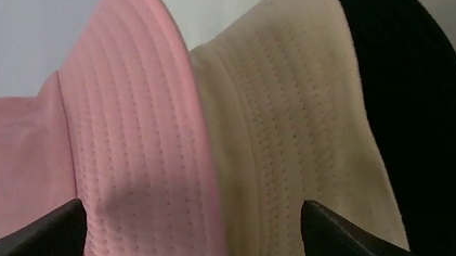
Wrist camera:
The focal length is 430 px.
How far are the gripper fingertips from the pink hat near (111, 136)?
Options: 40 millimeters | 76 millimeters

40 millimeters

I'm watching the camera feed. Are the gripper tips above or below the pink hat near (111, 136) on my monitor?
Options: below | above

below

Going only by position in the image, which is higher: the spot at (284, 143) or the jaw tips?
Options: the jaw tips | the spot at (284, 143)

the spot at (284, 143)

